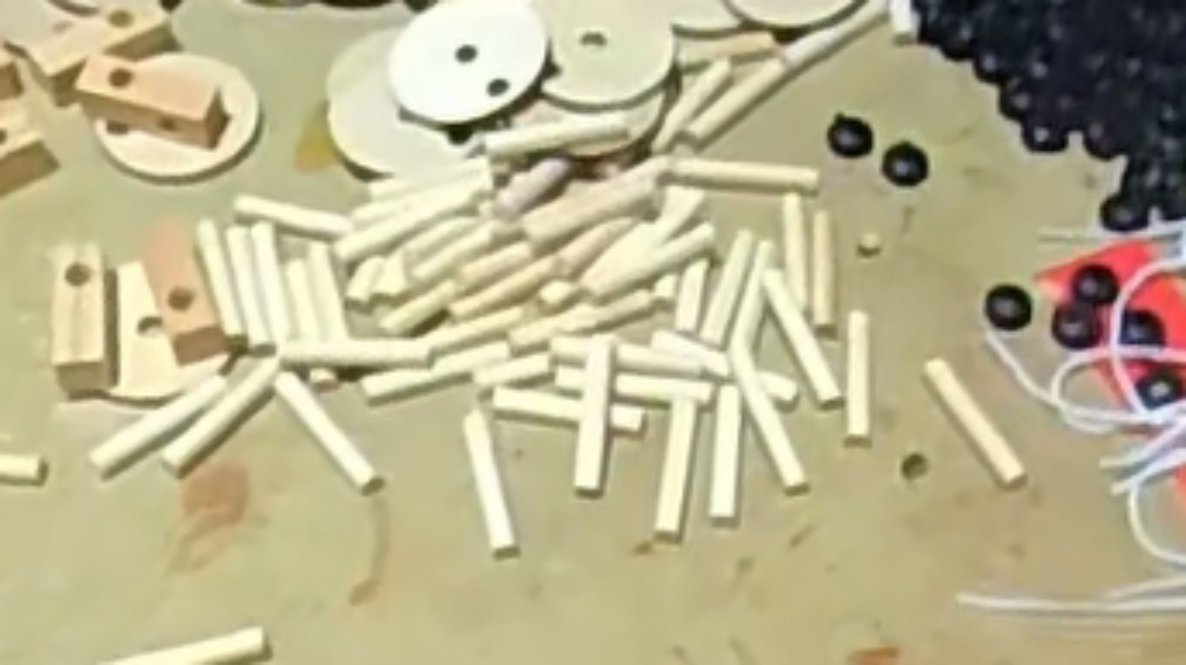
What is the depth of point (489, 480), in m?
0.369
